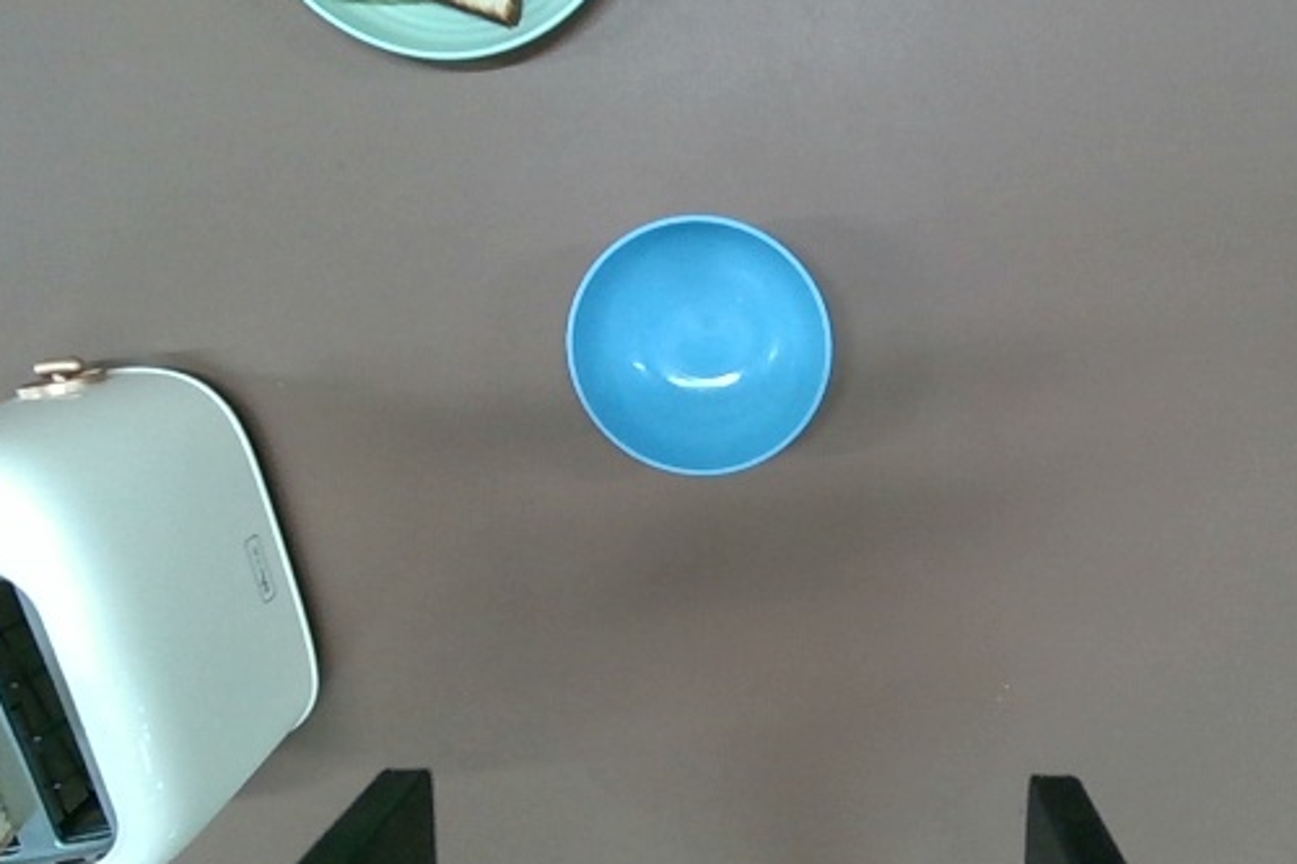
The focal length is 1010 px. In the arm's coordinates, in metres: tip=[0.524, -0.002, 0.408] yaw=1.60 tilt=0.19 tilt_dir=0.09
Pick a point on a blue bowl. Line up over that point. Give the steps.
Blue bowl: pixel (696, 328)
Going straight down, the gripper lands at: (769, 330)
Gap right in the image ≈ -0.040 m
Gap up in the image ≈ 0.001 m
Image right, in the arm's axes = (cos(yaw), sin(yaw)) = (cos(1.60), sin(1.60)) = (-0.029, 1.000)
Image up, in the arm's axes = (-sin(yaw), cos(yaw)) = (-1.000, -0.029)
Move = gap right × image right + gap up × image up = -0.040 × (-0.029, 1.000) + 0.001 × (-1.000, -0.029) = (0.000, -0.040) m
Goal = tip + move = (0.524, -0.002) + (0.000, -0.040) = (0.524, -0.042) m
Length of the move = √(0.000² + (-0.040)²) = 0.040 m
Lined up before moving (within 0.02 m)? 0.040 ≥ 0.02, so no
